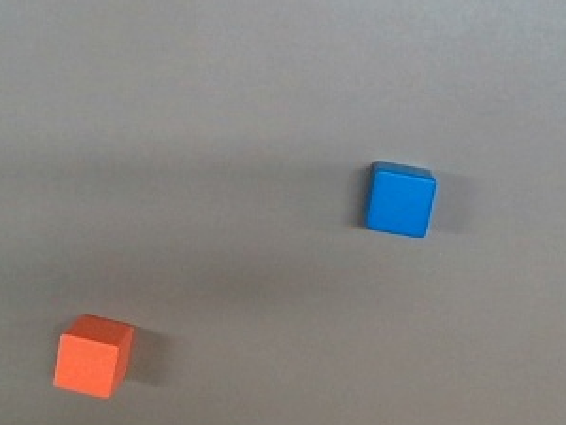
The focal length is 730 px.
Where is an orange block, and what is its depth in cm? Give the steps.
Position in the image: (95, 348)
Edge pixels: (84, 392), (102, 318)
Apparent span = √((102 - 84)² + (392 - 318)²) = 76 px
Physical span ≈ 6.5 cm
Distance = focal length × physical span / apparent span = 730 × 6.5 / 76 = 62.4 cm
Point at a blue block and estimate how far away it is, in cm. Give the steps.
Position in the image: (400, 189)
Edge pixels: (394, 234), (406, 167)
Apparent span = √((406 - 394)² + (234 - 167)²) = 68 px
Physical span ≈ 5.5 cm
Distance = focal length × physical span / apparent span = 730 × 5.5 / 68 = 59.0 cm
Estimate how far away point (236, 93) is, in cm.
61.7
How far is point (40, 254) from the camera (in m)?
0.649
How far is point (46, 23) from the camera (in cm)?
60.6
